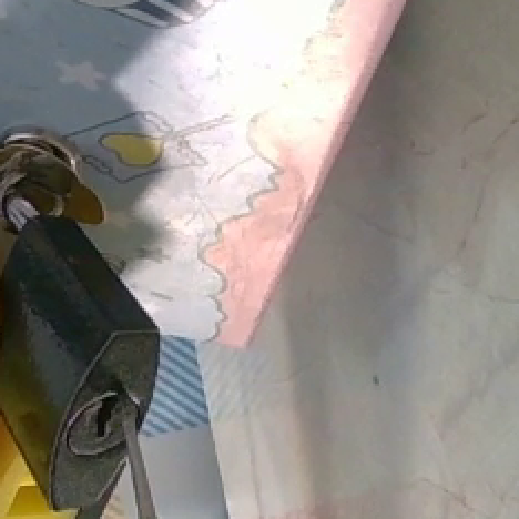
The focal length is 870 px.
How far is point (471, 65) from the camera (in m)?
0.175
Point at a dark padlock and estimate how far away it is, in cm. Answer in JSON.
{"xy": [76, 358], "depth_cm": 11.2}
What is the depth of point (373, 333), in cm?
26.2
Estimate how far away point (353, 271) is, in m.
0.270
